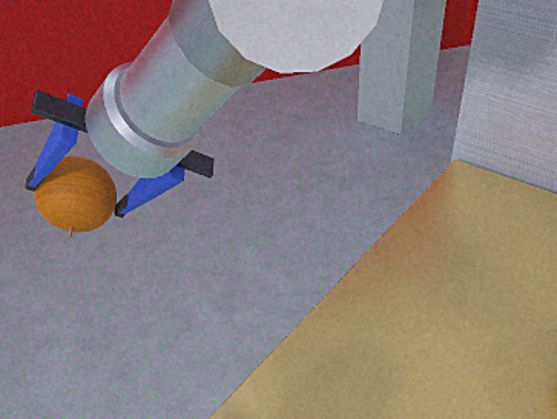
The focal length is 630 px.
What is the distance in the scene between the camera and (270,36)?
0.31m

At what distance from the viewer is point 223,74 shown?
35.8 centimetres

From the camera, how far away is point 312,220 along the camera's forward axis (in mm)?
1952

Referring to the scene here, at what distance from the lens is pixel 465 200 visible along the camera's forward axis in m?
0.76

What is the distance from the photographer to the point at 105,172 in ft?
1.78
